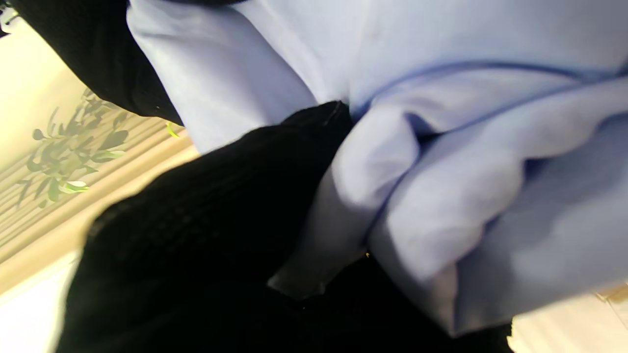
**Question:** How far off is the point at (481, 315) from whoever took this picture (millimeters)? Leave out the unit.
**Answer:** 70

**Question:** How far off is the point at (494, 95) from whoever took this picture (millimeters)? Leave out the unit.
**Answer:** 64

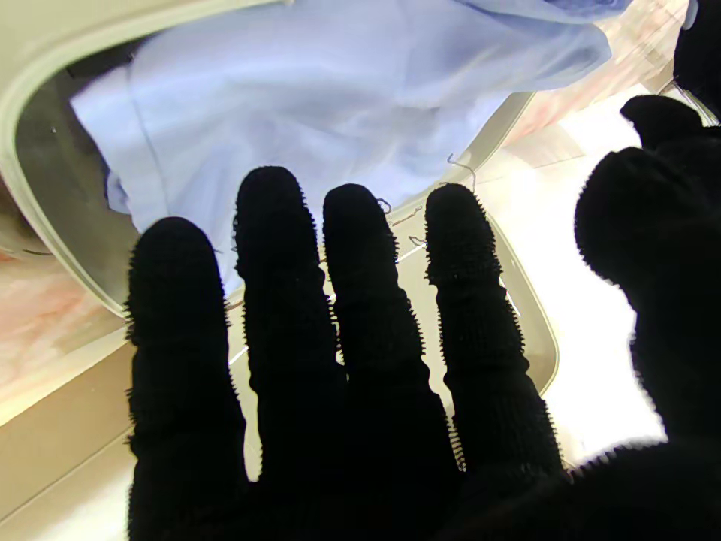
**Question:** How far off is the point at (201, 291) from whoever took this picture (millimeters)? Leave out the unit.
**Answer:** 97

**Question:** How far off is the point at (95, 403) from whoever took this picture (millimeters)? Leave out the unit.
**Answer:** 341

